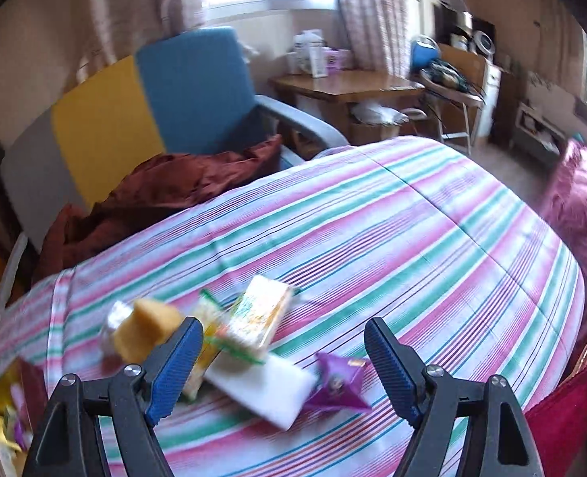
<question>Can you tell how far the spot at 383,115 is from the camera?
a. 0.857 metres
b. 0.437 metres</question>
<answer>a</answer>
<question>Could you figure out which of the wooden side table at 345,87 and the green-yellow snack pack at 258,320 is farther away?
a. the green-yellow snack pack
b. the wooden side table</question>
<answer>b</answer>
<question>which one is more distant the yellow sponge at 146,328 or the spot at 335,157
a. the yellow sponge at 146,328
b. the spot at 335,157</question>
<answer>b</answer>
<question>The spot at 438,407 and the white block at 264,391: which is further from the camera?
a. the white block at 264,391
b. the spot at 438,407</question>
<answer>a</answer>
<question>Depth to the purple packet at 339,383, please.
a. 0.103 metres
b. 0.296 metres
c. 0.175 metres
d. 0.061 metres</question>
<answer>c</answer>
